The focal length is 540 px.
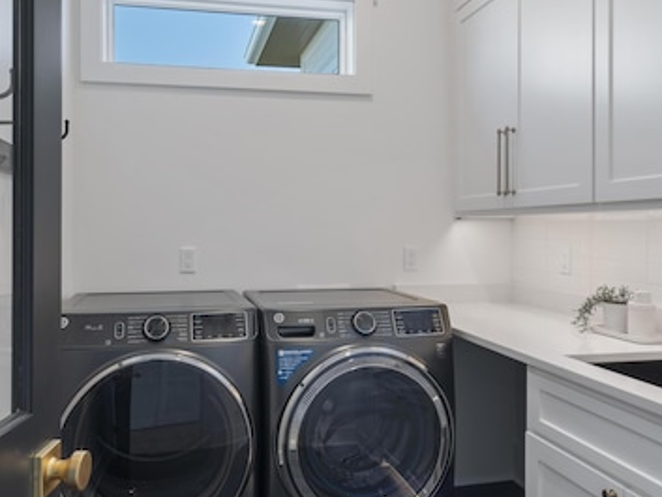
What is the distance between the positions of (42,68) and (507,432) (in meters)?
2.66

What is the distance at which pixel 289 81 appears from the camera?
248cm

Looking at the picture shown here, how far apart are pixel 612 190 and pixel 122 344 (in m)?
1.61

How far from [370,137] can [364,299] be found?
2.80ft

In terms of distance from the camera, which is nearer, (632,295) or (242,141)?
(632,295)

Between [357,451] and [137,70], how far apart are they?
1.80 metres

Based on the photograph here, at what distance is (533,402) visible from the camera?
1.68 m

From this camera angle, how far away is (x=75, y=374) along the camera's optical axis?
168cm

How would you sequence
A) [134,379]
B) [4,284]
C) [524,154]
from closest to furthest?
1. [4,284]
2. [134,379]
3. [524,154]

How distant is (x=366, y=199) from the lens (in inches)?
103

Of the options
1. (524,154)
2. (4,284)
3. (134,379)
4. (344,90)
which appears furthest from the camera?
(344,90)

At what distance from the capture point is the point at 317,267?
2557 millimetres

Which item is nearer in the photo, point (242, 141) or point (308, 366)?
point (308, 366)

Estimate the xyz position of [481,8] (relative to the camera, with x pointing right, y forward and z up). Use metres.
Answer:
(0.65, 2.39, 1.06)

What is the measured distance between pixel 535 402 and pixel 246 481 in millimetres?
964

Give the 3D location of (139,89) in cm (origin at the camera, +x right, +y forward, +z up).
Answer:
(-85, 232, 71)

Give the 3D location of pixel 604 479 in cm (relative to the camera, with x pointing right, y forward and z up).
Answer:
(67, 140, -57)

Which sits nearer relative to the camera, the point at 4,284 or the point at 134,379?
the point at 4,284

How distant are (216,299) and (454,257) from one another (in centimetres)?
124

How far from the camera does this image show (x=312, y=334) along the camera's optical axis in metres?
1.89

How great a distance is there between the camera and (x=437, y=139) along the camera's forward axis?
2.70 meters

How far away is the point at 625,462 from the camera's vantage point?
1340 millimetres

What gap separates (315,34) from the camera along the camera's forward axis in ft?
8.75
